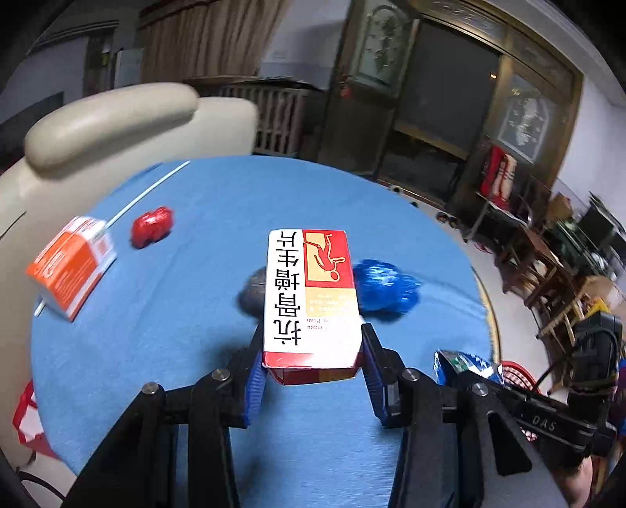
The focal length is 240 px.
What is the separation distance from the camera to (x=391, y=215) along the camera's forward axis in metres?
0.543

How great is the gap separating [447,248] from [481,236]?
2346mm

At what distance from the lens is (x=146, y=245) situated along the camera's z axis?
0.321 meters

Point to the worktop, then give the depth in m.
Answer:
(176, 312), 0.252 m

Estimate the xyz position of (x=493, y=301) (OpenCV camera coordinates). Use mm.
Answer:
(1339, 246, 1392)

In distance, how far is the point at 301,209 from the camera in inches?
18.76

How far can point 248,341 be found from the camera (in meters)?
0.249

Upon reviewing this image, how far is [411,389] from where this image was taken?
0.225ft

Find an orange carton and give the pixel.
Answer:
(72, 266)

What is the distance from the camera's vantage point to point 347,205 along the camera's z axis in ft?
1.741

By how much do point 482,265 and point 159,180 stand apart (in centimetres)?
225.8

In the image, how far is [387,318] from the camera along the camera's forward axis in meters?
0.306

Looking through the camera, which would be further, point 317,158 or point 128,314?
point 317,158

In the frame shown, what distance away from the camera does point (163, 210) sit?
322mm

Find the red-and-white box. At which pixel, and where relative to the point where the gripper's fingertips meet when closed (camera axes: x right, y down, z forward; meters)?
(310, 296), offset (0.000, -0.021, -0.017)

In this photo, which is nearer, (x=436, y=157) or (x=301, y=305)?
(x=301, y=305)

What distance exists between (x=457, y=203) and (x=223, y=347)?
2.817 m

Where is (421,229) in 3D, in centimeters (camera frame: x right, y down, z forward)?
(26.2, -9.3, 52.8)

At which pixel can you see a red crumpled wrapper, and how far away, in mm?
(152, 226), 307 mm

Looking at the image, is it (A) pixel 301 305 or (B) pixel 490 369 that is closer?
(A) pixel 301 305

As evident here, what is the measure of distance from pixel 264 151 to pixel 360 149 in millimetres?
915
